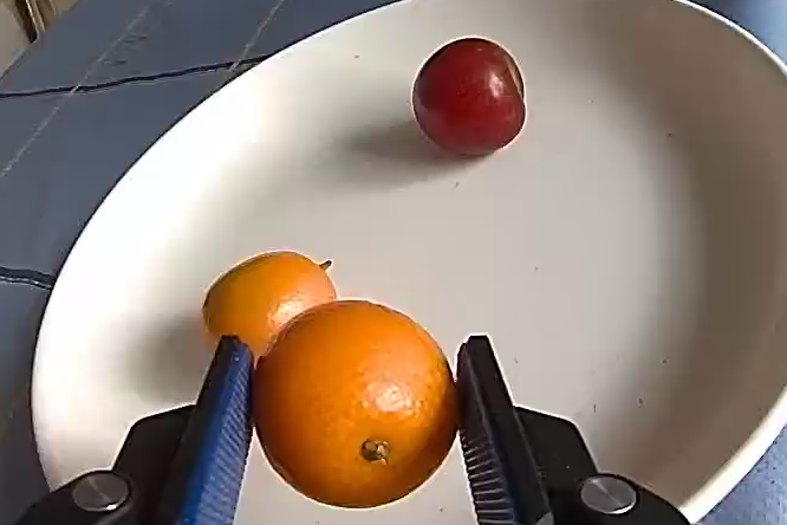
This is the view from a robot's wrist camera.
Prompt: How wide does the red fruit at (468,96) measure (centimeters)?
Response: It's about 3.9 cm across.

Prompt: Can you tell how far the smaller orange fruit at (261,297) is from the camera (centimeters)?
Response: About 20.4 cm.

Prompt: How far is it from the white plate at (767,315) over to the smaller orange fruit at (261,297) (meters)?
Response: Around 0.136 m, point to point.

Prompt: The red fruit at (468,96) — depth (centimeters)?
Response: 24.2 cm.

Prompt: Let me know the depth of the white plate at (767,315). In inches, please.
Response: Estimated at 6.0 in.

